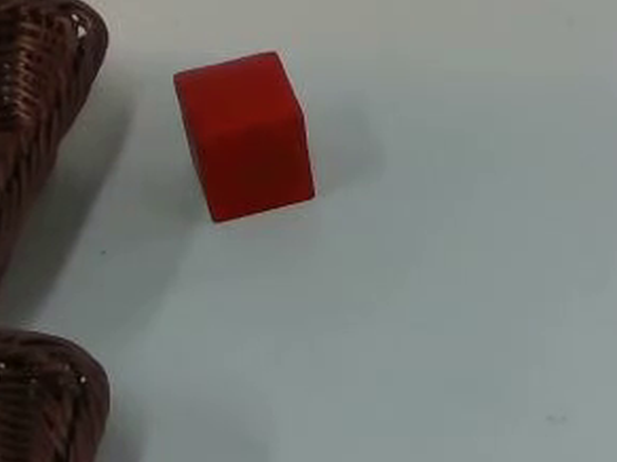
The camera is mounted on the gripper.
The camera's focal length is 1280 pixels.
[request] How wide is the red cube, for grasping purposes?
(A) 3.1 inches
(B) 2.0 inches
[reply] B
